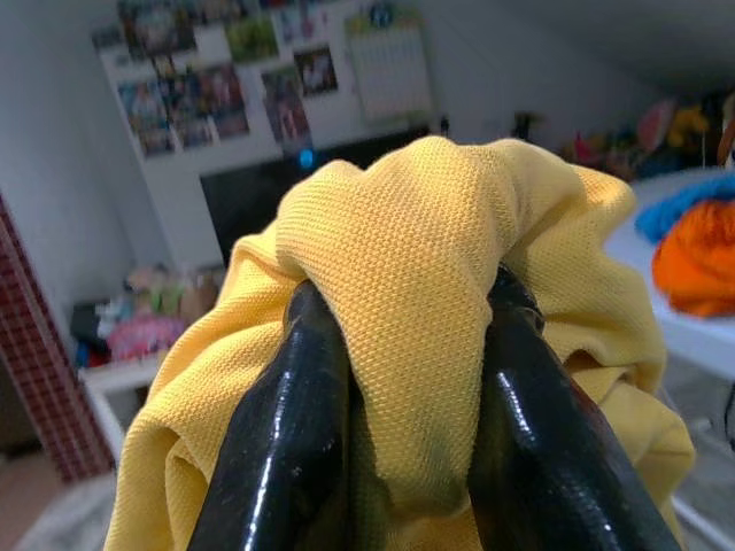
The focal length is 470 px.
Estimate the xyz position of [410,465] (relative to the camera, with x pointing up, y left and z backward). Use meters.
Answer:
(-0.025, -0.005, -0.061)

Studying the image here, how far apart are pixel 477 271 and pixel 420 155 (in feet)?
0.086

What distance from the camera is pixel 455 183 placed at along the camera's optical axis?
75 millimetres

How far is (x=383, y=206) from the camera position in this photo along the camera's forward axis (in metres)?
0.071

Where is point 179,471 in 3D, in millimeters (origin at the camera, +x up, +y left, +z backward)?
(-38, 38, -91)

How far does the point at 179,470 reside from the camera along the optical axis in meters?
0.090

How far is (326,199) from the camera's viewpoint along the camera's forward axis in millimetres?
76

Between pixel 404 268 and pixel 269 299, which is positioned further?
pixel 269 299

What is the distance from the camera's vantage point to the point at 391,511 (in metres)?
0.064

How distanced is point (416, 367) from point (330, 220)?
0.027 metres

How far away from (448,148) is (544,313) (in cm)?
4.3

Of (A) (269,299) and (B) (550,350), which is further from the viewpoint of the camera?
(A) (269,299)

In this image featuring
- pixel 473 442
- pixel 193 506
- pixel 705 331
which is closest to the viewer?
pixel 473 442

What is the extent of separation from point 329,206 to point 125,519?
0.079 meters

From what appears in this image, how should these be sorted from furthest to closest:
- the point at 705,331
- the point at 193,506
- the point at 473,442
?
the point at 705,331
the point at 193,506
the point at 473,442

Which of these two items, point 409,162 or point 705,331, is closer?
point 409,162

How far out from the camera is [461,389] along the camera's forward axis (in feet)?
0.204

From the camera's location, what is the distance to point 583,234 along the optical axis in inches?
4.03

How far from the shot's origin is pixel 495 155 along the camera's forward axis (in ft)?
0.287

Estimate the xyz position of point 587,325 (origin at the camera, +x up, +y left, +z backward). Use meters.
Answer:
(-0.011, -0.047, -0.104)

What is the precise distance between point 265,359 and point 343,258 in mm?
37

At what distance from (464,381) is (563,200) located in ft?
0.201

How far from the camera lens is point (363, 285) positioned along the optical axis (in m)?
0.065
